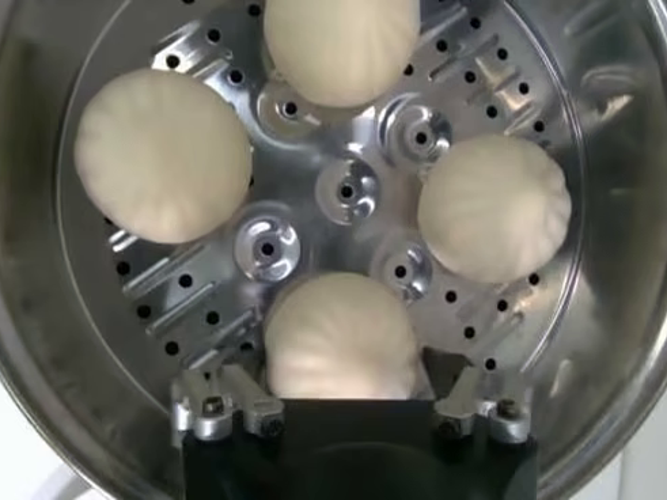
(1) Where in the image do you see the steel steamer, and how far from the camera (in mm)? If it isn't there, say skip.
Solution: (15, 294), 153 mm
